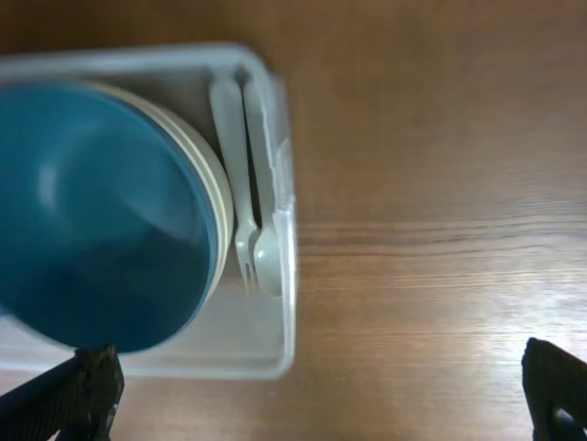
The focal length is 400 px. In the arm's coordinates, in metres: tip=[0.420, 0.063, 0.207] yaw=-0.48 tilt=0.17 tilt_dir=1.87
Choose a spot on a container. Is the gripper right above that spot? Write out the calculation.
Container: pixel (235, 343)
Spot straight below the gripper: (347, 180)
Gap right in the picture ≈ -0.095 m
Gap up in the picture ≈ -0.155 m
Picture right, in the arm's axes = (cos(yaw), sin(yaw)) = (cos(-0.48), sin(-0.48)) = (0.887, -0.462)
Picture up, in the arm's axes = (-sin(yaw), cos(yaw)) = (0.462, 0.887)
Move = gap right × picture right + gap up × picture up = -0.095 × (0.887, -0.462) + (-0.155) × (0.462, 0.887) = (-0.156, -0.094) m
New position = tip + move = (0.420, 0.063) + (-0.156, -0.094) = (0.264, -0.031) m
Distance to move = √((-0.156)² + (-0.094)²) = 0.182 m
Lined up (within 0.02 m)? 0.182 ≥ 0.02, so no
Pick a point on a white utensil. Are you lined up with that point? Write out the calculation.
White utensil: pixel (224, 87)
Spot straight below the gripper: (347, 180)
Gap right in the picture ≈ -0.087 m
Gap up in the picture ≈ 0.064 m
Picture right, in the arm's axes = (cos(yaw), sin(yaw)) = (cos(-0.48), sin(-0.48)) = (0.887, -0.462)
Picture up, in the arm's axes = (-sin(yaw), cos(yaw)) = (0.462, 0.887)
Move = gap right × picture right + gap up × picture up = -0.087 × (0.887, -0.462) + 0.064 × (0.462, 0.887) = (-0.048, 0.097) m
New position = tip + move = (0.420, 0.063) + (-0.048, 0.097) = (0.372, 0.160) m
Distance to move = √((-0.048)² + 0.097²) = 0.108 m
Lined up (within 0.02 m)? 0.108 ≥ 0.02, so no
